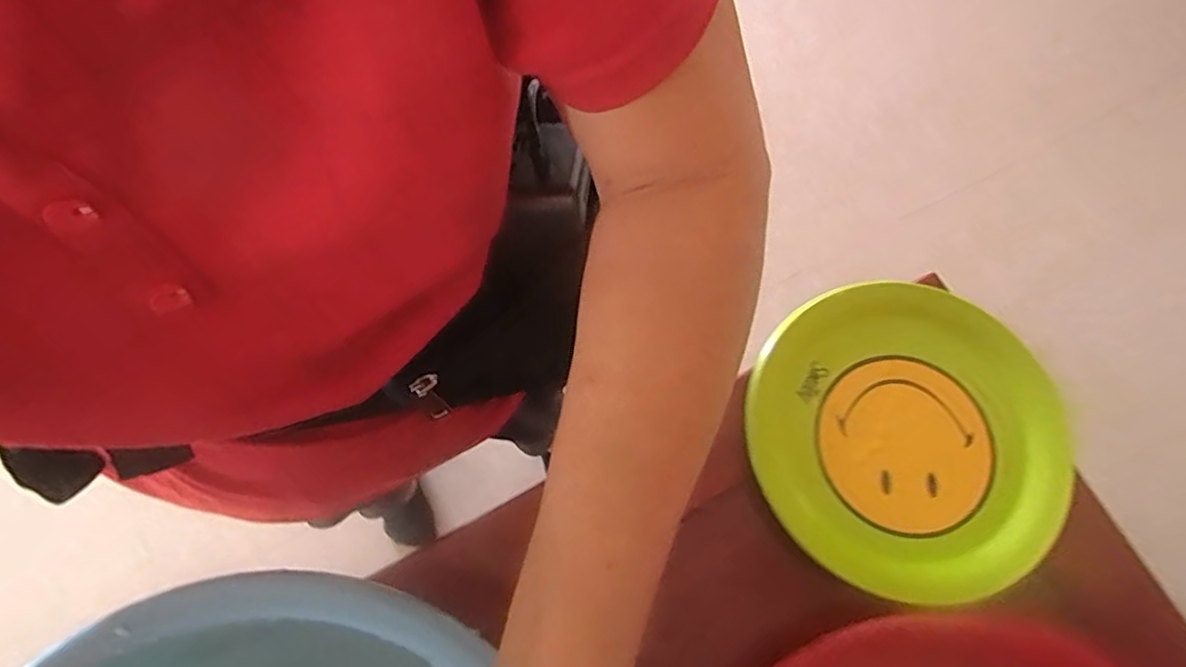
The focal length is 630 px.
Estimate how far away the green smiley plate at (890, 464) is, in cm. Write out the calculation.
Endpoints: (746, 443), (1073, 443)
Real size ≈ 20.5 cm
Size in the image = 1073 - 746 = 327 px
Distance = focal length * real size / size in the image = 630 * 20.5 / 327 = 39.5 cm
